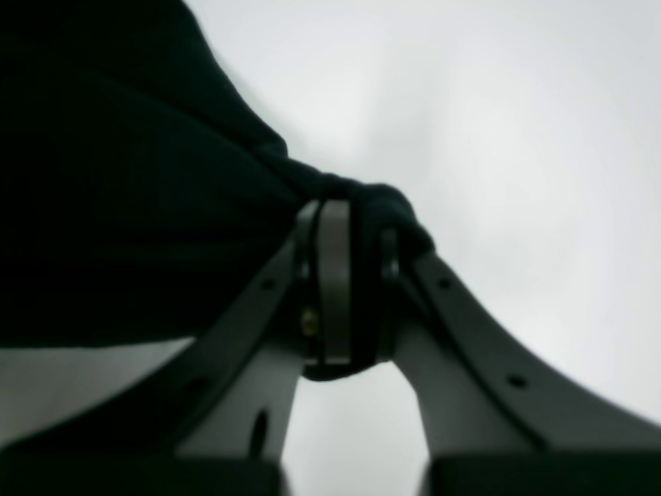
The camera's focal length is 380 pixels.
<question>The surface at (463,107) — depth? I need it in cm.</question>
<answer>22.3 cm</answer>
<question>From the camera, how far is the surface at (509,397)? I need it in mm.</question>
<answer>53 mm</answer>
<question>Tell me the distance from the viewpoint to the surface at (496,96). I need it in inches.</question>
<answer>8.9 in</answer>
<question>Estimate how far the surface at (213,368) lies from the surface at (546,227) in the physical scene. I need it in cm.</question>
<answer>22.1 cm</answer>
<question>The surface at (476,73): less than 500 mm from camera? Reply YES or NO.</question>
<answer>YES</answer>
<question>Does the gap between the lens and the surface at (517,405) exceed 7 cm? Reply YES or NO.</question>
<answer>NO</answer>
